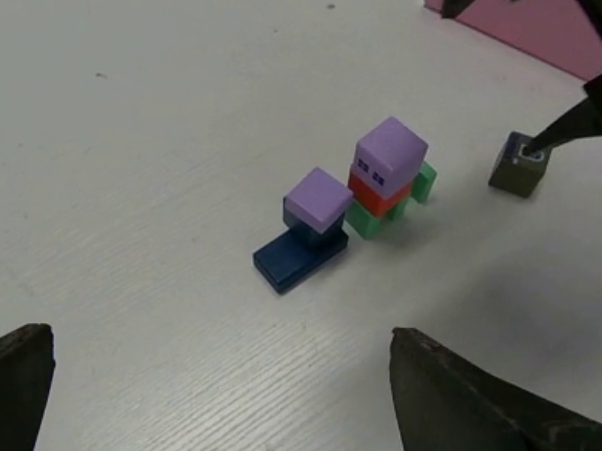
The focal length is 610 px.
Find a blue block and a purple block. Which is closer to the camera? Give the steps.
Blue block: pixel (287, 262), depth ≈ 39.9 cm
Purple block: pixel (390, 157), depth ≈ 33.9 cm
Depths: 33.9 < 39.9
Closer to the camera: purple block
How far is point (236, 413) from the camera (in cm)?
37.1
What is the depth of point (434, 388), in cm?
11.4
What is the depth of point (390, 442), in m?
0.359
